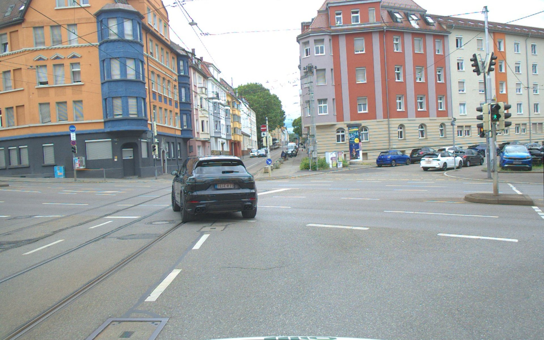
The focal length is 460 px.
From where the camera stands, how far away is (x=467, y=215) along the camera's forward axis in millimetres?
12082

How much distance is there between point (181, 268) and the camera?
6.90 m

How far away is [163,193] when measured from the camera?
22.4 meters

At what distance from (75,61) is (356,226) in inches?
1531

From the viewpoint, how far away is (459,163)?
3762cm

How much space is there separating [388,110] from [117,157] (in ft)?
99.9

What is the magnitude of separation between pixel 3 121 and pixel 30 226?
3764 cm

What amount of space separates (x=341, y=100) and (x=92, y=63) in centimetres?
2723

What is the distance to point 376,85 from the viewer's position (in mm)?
53420

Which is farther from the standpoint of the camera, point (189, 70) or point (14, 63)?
point (189, 70)

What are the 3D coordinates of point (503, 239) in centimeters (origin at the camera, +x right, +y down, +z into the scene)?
(446, 136, 902)

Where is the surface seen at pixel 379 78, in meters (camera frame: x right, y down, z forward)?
(12.05, -9.86, 53.37)

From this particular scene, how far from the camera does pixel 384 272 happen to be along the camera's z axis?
6.61 metres

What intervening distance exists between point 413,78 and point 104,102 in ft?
115

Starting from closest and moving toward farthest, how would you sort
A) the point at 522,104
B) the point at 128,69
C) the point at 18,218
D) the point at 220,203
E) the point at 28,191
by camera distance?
the point at 220,203, the point at 18,218, the point at 28,191, the point at 128,69, the point at 522,104

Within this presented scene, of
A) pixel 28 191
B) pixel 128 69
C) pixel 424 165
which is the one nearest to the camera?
pixel 28 191

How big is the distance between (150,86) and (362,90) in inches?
942

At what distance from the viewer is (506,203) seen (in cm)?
1434

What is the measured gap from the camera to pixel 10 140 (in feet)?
144

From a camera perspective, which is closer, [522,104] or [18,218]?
[18,218]

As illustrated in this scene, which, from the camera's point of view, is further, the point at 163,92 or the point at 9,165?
the point at 163,92

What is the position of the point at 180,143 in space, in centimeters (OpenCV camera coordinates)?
(-1212, -287, 5805)

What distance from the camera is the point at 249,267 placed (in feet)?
22.5
